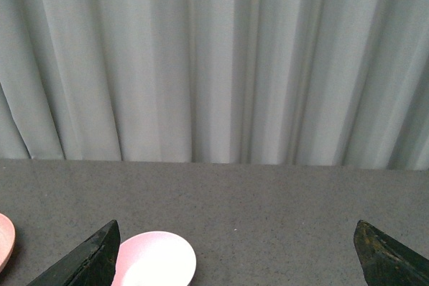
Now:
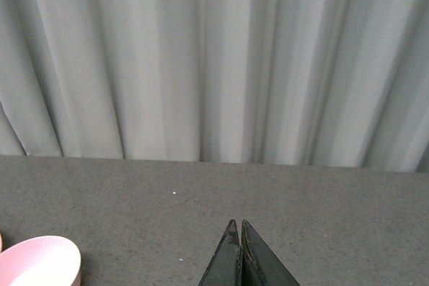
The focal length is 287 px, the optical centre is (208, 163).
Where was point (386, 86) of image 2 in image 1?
[355, 92]
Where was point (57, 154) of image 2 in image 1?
[60, 157]
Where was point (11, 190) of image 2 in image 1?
[19, 189]
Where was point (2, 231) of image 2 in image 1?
[14, 224]
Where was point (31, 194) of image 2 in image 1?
[38, 192]
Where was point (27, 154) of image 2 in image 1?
[32, 157]
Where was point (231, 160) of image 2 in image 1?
[220, 161]
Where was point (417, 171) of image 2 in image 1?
[387, 168]
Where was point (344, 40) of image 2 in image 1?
[317, 52]
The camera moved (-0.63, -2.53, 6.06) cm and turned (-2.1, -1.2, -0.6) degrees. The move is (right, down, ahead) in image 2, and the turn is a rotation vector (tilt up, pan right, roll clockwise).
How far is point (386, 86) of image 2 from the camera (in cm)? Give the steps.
Same point in image 1: (355, 92)
Lens distortion: small
Without the rotation = (355, 92) rotated by (2.1, 1.2, 0.6) degrees = (365, 81)
Parallax in x = 365 − 386 = -21 px
Pixels from centre = 365 − 208 = 157 px
Depth = (focal length × move right − pixels from centre × move ahead) ÷ parallax = (287 × (-0.63) − 157 × 6.06) ÷ (-21) = (-180.81 − 951.42) ÷ (-21) = -1132.23 ÷ (-21) = 53.9 cm
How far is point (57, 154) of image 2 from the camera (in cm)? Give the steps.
Same point in image 1: (60, 157)
Lens distortion: small
Without the rotation = (60, 157) rotated by (2.1, 1.2, 0.6) degrees = (67, 145)
Parallax in x = 67 − 57 = 10 px
Pixels from centre = 67 − 208 = -141 px
Depth = (focal length × move right − pixels from centre × move ahead) ÷ parallax = (287 × (-0.63) − (-141) × 6.06) ÷ 10 = (-180.81 − (-854.46)) ÷ 10 = 673.65 ÷ 10 = 67.4 cm
